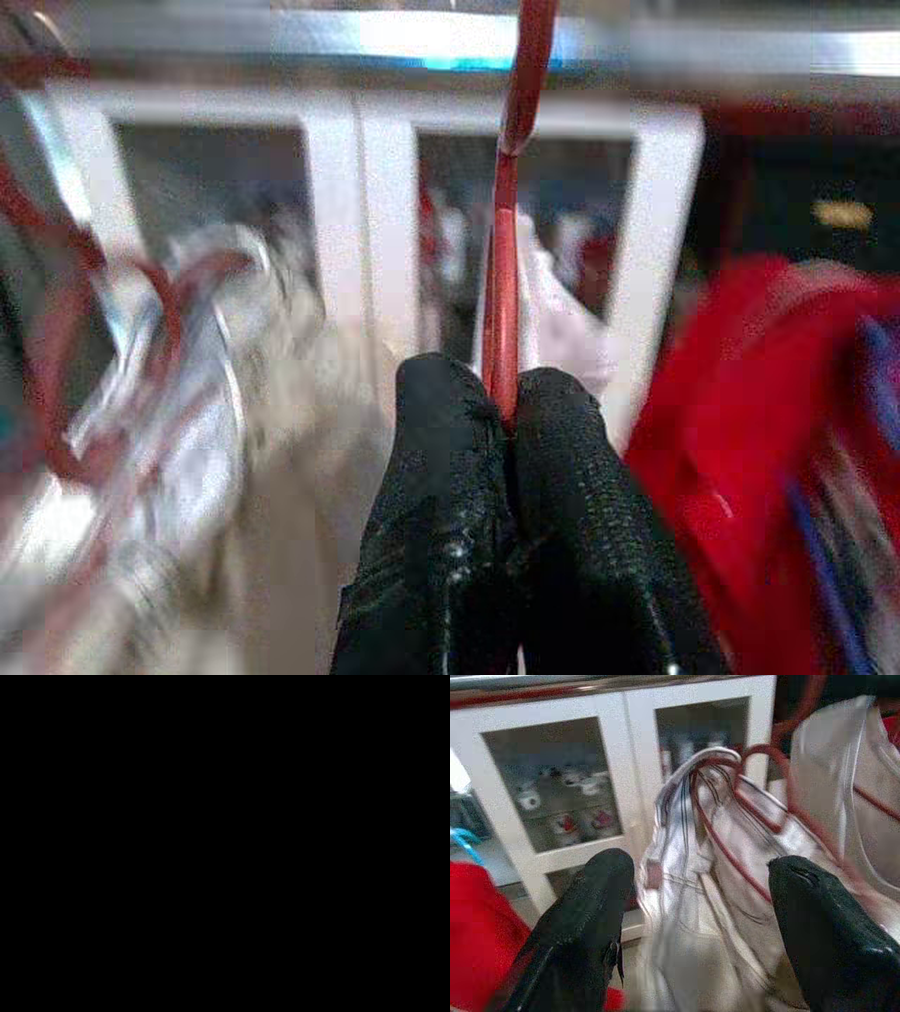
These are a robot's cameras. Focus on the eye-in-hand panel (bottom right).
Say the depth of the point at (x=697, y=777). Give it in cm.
29.4
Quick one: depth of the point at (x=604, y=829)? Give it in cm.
87.2
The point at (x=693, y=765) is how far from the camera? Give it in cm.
28.7
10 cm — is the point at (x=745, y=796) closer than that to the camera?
nope
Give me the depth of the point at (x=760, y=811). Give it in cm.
26.3
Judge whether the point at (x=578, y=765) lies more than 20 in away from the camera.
yep
